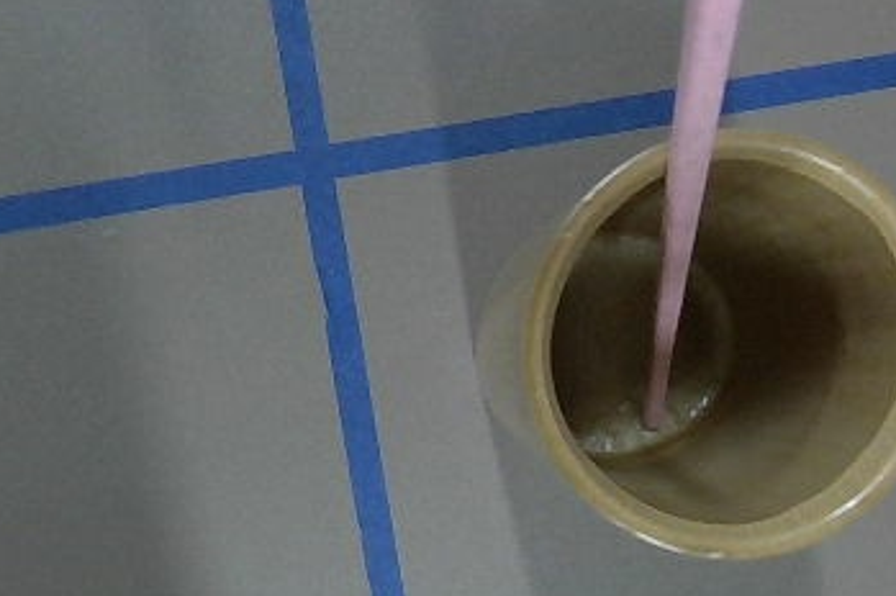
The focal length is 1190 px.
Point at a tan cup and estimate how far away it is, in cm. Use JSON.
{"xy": [815, 324], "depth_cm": 28.3}
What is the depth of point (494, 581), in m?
0.355
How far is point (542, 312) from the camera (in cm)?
22.2
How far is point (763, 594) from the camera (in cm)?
35.9
